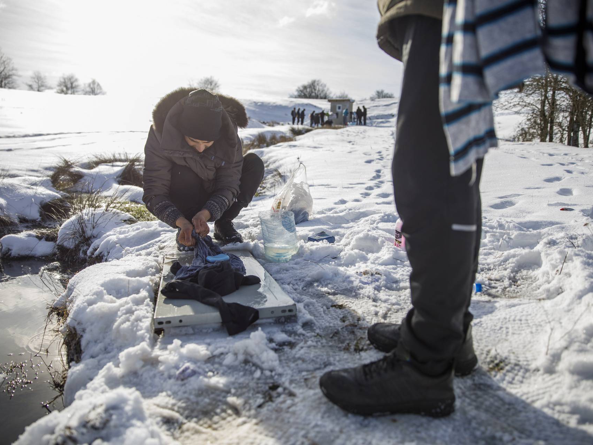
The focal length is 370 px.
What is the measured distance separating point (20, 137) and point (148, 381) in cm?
1613

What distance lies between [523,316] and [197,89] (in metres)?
2.47

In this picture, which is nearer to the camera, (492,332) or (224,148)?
(492,332)

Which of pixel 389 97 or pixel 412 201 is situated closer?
pixel 412 201

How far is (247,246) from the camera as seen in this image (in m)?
2.94

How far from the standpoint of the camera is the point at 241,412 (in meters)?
1.29

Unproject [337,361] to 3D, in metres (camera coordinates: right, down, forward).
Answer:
(0.17, 0.58, 1.54)

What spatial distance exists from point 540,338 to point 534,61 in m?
1.19

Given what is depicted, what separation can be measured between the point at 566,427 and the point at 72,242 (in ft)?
13.5

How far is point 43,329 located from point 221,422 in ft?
6.39

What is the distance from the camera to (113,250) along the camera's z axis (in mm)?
3239

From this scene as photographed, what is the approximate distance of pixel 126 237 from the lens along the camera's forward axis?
3.39 meters

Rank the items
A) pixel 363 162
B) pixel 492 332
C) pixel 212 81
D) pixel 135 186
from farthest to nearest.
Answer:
pixel 212 81, pixel 363 162, pixel 135 186, pixel 492 332

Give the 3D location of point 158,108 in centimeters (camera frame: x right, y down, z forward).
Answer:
(-101, -83, 277)

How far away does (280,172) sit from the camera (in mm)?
6737

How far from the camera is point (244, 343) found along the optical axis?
1595 millimetres

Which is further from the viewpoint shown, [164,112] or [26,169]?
[26,169]

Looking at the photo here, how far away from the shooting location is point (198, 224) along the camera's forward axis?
2.57 m

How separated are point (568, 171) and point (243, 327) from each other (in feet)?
15.7

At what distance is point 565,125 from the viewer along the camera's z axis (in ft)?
33.4

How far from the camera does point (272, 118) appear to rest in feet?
139

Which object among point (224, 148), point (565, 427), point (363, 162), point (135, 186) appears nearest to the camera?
point (565, 427)

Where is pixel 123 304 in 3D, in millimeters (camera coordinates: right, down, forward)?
(-882, 417, 1942)
